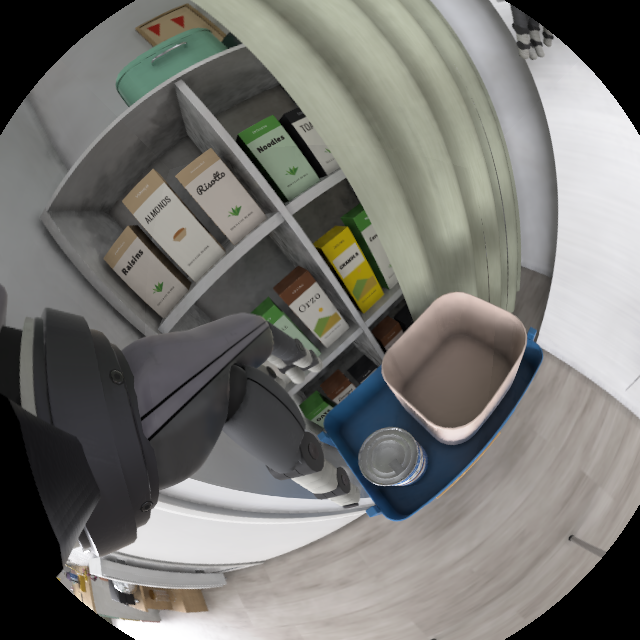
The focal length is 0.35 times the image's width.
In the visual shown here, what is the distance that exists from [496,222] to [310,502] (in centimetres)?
99.7

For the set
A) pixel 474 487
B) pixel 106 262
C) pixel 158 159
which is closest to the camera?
pixel 106 262

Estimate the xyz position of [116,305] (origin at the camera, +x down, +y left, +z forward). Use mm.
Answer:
(-27, 377, 289)

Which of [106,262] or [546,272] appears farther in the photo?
[546,272]

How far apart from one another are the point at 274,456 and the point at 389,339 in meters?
0.671

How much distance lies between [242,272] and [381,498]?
0.706 meters

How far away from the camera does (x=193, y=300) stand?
0.375 metres

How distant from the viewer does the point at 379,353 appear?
26.01 inches

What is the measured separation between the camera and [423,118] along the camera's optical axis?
0.299 m

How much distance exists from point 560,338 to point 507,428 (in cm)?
48.0

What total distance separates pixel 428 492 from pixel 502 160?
102.1cm

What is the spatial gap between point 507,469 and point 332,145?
1.251 meters

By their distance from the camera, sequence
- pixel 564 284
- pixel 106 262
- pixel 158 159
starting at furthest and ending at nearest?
pixel 564 284 → pixel 158 159 → pixel 106 262

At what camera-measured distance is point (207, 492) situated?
0.235 metres

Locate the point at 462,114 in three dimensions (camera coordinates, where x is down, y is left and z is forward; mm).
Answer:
(-564, -391, 329)

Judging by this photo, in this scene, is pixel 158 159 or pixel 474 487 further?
pixel 474 487

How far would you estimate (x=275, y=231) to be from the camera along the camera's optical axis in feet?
1.780

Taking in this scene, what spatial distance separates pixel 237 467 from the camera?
0.307 meters

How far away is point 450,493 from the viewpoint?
0.645m

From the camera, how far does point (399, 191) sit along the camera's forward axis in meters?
0.343

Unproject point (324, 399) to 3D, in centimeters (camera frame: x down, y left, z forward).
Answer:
(26.9, -1.5, 72.0)

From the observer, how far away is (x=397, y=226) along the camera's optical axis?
1.256 ft

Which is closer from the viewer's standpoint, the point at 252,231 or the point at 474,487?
the point at 252,231
